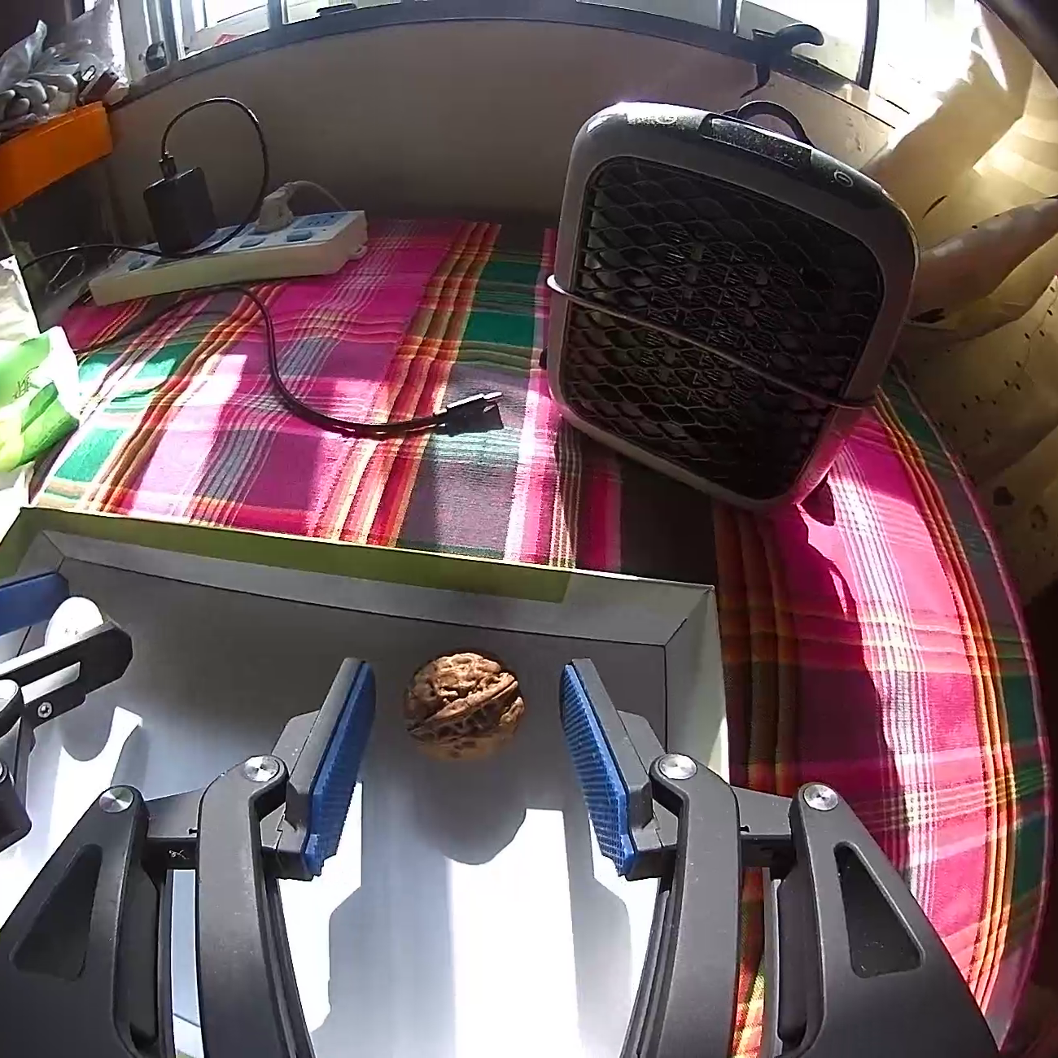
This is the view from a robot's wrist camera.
[request] Say the grey fan heater is blown rightward. Does it drift toward the middle or the edge of the image?
[reply] The edge.
[request] A lid slides in horizontally and hides the wrinkled brown walnut only after hiding the grey fan heater. From which side of the image does it enter: left or right?
[reply] Right.
[request] If the picture loses rows of pixels from its bottom, does the grey fan heater outlast the wrinkled brown walnut?
[reply] Yes.
[request] Rotate this image 180 degrees: would the wrinkled brown walnut then appear lower than the grey fan heater?
[reply] No.
